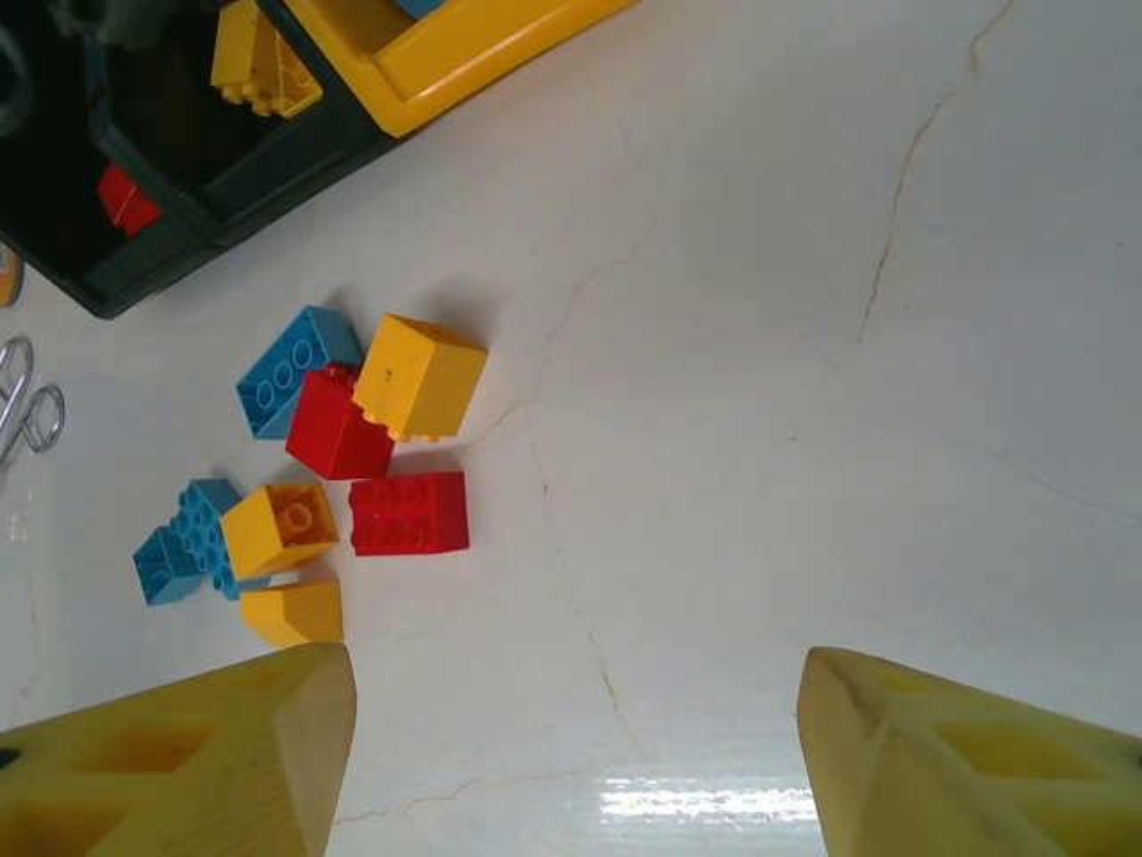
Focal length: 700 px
Input: Looking at the picture, what's the actual width of the red lego seen at (405,516)?
Output: 30 millimetres
Input: How far is the red lego seen at (405,516) located from the yellow container seen at (405,66)?
Output: 171 millimetres
Input: Which is closest to the camera between the blue lego seen at (318,338) and the yellow container seen at (405,66)?
Output: the yellow container
Input: Need depth of the red lego seen at (405,516) from the camera.
Output: 280 millimetres
